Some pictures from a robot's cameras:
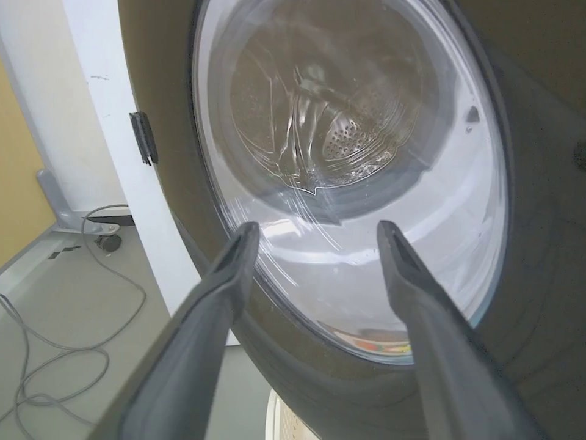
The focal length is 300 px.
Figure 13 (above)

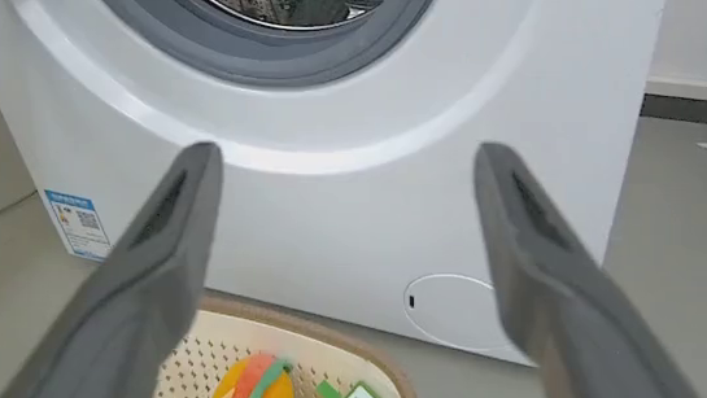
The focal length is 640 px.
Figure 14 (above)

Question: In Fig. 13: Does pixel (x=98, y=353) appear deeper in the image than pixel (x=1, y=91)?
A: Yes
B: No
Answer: B

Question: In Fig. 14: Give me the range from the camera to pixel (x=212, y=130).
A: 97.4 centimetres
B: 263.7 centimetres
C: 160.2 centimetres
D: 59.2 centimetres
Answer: D

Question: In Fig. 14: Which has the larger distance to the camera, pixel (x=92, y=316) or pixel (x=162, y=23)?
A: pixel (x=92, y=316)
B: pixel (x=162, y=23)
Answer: B

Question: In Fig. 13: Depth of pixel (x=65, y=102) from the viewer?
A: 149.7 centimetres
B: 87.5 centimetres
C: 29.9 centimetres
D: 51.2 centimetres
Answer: B

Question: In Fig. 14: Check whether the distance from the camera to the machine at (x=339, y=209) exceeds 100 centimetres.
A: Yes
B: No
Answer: B

